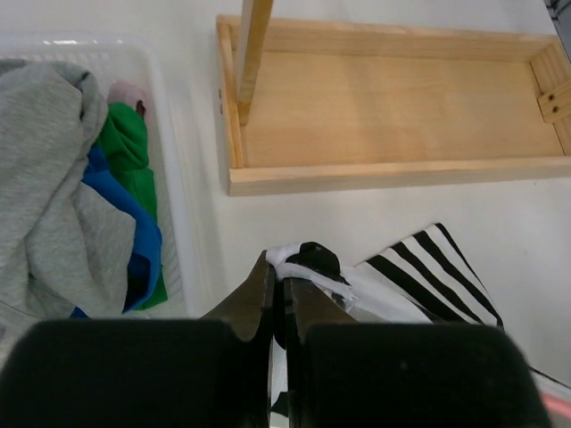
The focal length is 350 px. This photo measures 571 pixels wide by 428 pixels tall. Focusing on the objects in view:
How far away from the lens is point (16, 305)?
0.738 feet

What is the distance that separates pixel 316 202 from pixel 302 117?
125 millimetres

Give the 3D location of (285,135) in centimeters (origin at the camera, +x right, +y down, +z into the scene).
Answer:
(-0.1, -11.1, 47.1)

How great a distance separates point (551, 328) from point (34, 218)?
606 mm

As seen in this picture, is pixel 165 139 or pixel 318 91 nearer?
pixel 165 139

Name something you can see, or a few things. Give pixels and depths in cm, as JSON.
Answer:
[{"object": "grey garment", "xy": [45, 179], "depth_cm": 24.0}]

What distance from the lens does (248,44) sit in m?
0.314

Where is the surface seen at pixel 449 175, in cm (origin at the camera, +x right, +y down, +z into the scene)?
(22.1, -5.7, 47.2)

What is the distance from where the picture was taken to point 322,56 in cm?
52.2

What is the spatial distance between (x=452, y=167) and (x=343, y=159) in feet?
0.471

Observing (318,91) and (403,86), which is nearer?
(318,91)

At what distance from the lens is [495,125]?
55.5 centimetres

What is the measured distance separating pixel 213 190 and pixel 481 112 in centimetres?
44.4

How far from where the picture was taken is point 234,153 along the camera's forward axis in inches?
15.57

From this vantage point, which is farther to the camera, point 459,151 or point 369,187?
point 459,151

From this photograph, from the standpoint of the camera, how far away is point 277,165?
1.493 ft

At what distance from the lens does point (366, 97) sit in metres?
0.517

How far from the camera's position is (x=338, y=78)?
0.517 meters
